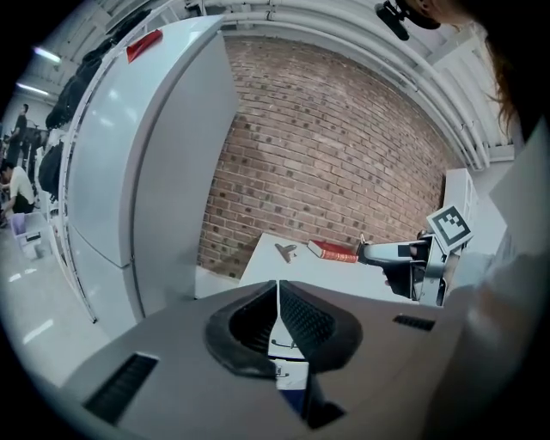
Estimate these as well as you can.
Question: What is the direct line distance between the surface at column 290, row 216 and the surface at column 335, row 106, in metres?
Answer: 0.869 metres.

Question: Camera-wise, the surface at column 195, row 133 or the surface at column 290, row 216, which is closer?
Answer: The surface at column 195, row 133.

Question: Checking: how far is the surface at column 375, row 288 from my camera right now, in metres?
Answer: 0.419 metres.

Question: what is distance of the surface at column 382, row 232 to the camera
(in metres)
Answer: 0.839 metres.

